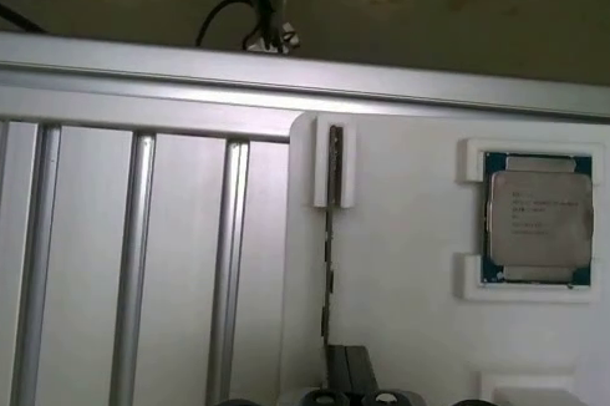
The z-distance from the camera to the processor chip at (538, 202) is 0.193 meters.
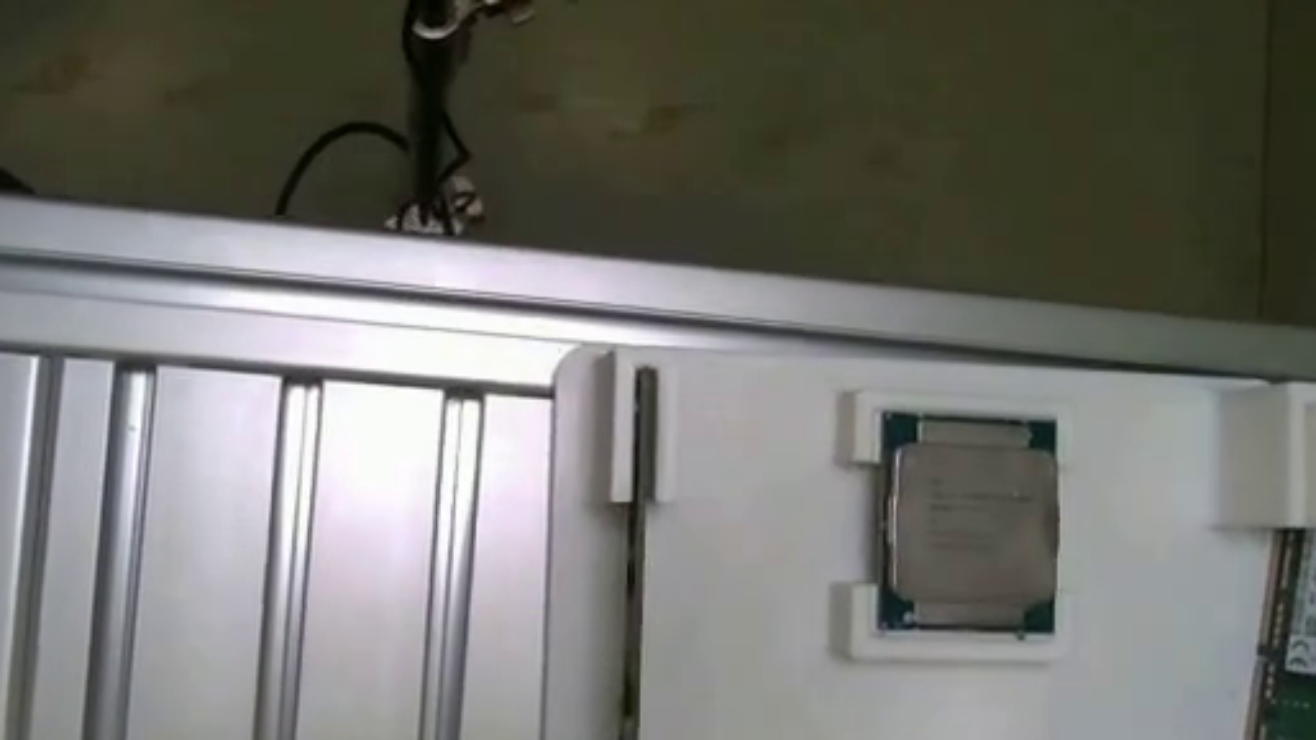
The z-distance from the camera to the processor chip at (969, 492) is 0.240 meters.
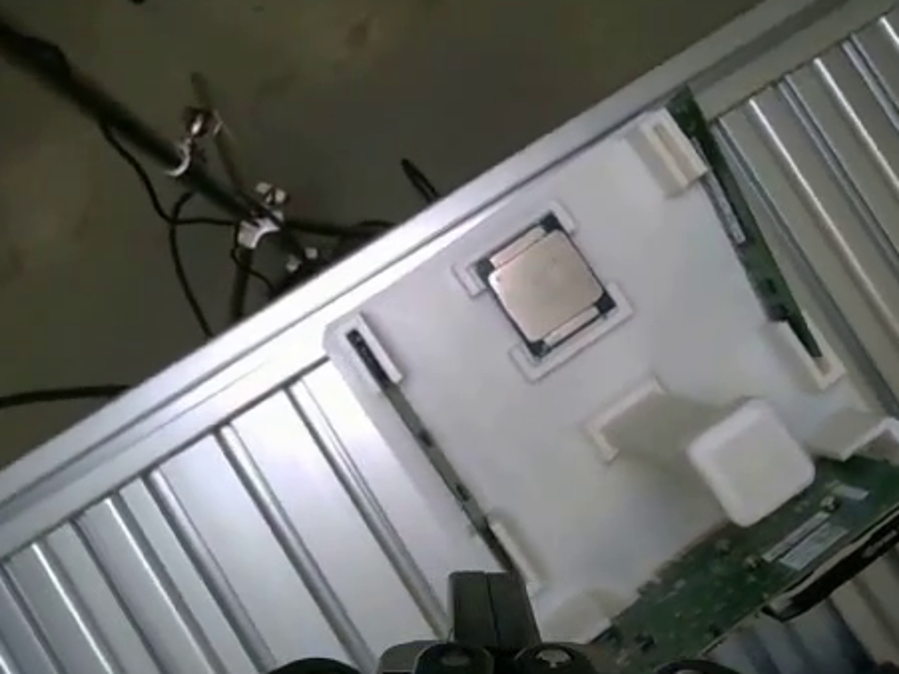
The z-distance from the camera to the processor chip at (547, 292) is 0.356 meters.
